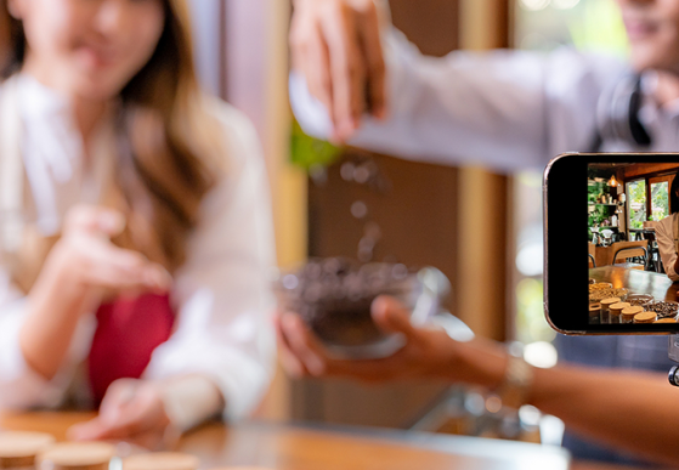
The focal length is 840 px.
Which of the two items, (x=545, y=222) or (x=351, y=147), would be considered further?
(x=351, y=147)

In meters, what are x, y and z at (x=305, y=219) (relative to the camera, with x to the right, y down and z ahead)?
(-0.09, -0.04, 2.21)

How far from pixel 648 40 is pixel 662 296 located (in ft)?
2.66

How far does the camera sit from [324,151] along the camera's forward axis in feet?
7.03

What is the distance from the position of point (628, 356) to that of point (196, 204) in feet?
2.80

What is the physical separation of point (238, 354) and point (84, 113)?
0.55 meters

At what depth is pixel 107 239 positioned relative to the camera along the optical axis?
1.49 meters

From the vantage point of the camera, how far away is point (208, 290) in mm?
1622

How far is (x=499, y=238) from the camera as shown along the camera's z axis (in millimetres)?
2479

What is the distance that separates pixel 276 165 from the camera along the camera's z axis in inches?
83.9

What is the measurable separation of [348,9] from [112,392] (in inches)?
26.9

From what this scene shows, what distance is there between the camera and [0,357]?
1407mm

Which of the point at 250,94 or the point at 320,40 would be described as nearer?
the point at 320,40

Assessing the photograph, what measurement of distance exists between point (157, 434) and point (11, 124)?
0.77 meters

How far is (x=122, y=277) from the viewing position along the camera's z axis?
4.34 feet

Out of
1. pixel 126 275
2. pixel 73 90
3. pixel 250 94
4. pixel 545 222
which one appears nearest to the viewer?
pixel 545 222

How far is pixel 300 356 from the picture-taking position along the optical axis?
3.72ft

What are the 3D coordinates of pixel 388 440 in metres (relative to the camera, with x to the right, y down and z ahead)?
(0.07, 0.28, 1.16)

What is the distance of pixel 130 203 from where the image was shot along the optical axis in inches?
65.5

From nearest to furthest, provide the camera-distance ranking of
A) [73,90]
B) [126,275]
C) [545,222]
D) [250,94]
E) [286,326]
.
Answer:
[545,222] < [286,326] < [126,275] < [73,90] < [250,94]

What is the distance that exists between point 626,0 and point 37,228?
114 cm

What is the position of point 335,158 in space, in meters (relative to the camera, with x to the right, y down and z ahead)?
(-0.01, -0.20, 2.18)
